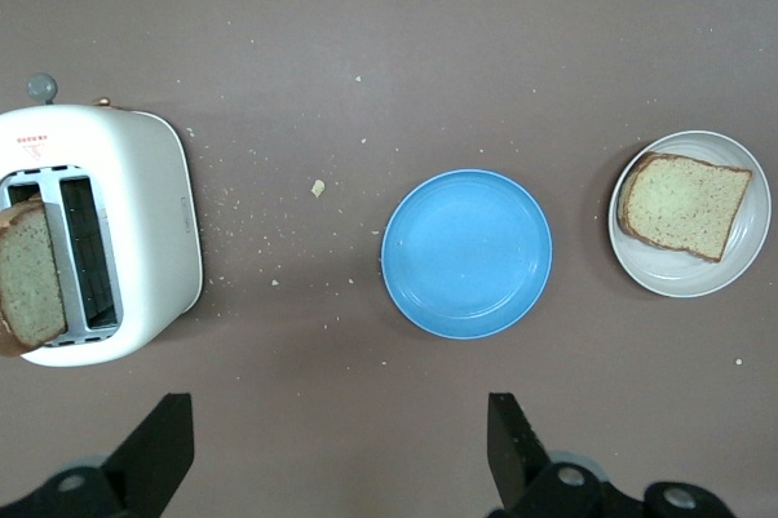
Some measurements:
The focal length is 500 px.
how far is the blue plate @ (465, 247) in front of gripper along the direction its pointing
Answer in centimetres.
approx. 43.2 centimetres
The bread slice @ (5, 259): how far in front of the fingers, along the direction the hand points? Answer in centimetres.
approx. 19.4 centimetres
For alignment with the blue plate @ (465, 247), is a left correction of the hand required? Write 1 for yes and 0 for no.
0
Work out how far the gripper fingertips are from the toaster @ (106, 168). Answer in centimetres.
approx. 33.8 centimetres
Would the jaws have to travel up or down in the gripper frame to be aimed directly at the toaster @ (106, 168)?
up
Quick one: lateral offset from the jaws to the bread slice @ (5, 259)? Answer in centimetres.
25.5 centimetres to the left
